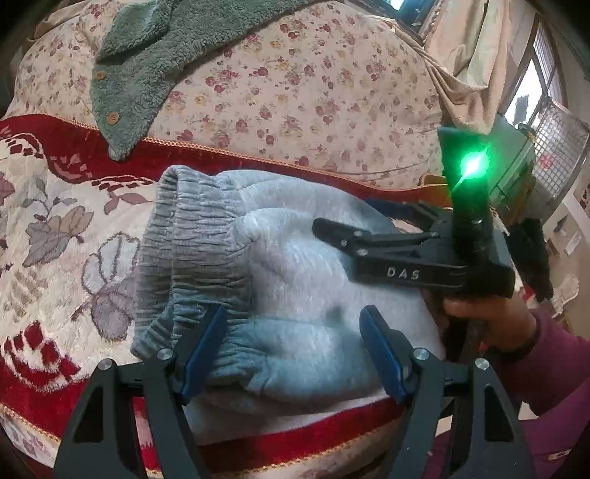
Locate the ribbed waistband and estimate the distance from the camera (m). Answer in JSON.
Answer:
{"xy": [195, 240], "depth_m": 0.112}

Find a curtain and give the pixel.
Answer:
[468,55]

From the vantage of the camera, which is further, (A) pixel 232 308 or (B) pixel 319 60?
(B) pixel 319 60

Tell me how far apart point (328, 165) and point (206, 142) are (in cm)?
28.2

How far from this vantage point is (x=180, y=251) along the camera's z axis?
0.352 ft

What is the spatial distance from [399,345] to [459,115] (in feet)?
2.920

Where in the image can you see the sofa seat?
[63, 228]

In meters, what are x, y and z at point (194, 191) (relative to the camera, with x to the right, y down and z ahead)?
(-0.058, -0.033, 0.122)

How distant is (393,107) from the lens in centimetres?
54.0

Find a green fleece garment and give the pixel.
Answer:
(148, 63)

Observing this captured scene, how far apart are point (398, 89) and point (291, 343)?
0.731 m

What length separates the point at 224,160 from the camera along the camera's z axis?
1.351ft

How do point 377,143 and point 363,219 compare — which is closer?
point 363,219

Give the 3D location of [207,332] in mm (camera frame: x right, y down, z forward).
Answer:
(-35, 35, 85)

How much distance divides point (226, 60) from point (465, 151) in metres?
0.490

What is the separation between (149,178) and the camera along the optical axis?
0.332 m

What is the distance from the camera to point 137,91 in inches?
10.55

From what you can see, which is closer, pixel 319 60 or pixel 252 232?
pixel 252 232

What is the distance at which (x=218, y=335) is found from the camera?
93mm

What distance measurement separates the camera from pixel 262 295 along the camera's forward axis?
0.399 feet

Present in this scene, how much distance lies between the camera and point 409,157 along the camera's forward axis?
1.990 ft
